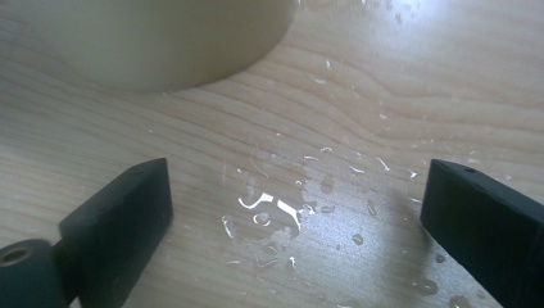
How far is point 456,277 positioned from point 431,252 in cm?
1.0

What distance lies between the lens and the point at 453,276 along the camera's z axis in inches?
3.59

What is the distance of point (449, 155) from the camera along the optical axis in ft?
0.36

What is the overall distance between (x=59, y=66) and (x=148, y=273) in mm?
109

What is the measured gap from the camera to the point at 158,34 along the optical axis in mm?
99

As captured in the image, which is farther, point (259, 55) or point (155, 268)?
point (259, 55)

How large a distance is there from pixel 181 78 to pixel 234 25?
0.104 ft

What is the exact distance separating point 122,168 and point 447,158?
0.418 feet

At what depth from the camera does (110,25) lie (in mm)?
94

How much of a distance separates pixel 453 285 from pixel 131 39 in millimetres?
138

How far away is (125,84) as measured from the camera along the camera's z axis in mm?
120

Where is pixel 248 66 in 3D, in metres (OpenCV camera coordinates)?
(-0.011, -0.041, 0.131)

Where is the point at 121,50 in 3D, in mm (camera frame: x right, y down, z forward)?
(-56, -39, 104)

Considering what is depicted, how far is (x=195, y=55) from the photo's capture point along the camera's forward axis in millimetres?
112

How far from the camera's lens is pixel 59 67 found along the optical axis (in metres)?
0.13

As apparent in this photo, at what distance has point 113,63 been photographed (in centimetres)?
11.0

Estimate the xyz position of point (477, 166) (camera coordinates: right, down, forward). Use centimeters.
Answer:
(8.1, 0.5, 10.9)

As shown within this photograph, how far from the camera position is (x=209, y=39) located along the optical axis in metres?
0.11

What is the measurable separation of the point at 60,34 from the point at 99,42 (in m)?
0.02
